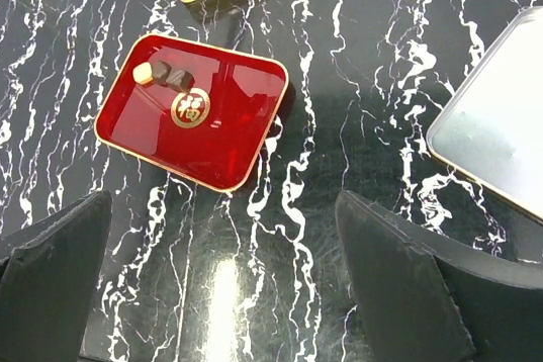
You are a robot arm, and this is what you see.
Q: If I nudge the gripper to the left, will it move away from the glossy red tray near (203,134)?
A: No
Q: Considering the location of the glossy red tray near (203,134), what displacement along the camera's left/right, up/down and forward/back would the gold emblem near (189,109) need to reach it? Report lengths in m.
A: Right 0.019 m; down 0.033 m; back 0.019 m
